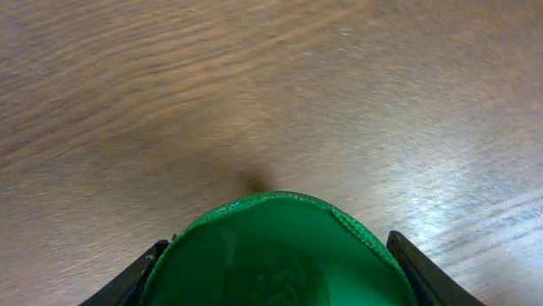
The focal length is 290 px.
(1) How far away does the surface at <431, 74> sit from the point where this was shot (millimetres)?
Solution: About 179 mm.
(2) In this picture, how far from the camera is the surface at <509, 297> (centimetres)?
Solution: About 18.9 cm.
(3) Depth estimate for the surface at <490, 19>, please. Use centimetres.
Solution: About 18.0 cm.
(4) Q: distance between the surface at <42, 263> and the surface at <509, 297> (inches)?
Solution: About 11.7 in.
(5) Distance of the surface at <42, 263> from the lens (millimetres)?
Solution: About 166 mm.
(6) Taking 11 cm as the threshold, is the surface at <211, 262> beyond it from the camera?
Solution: No.
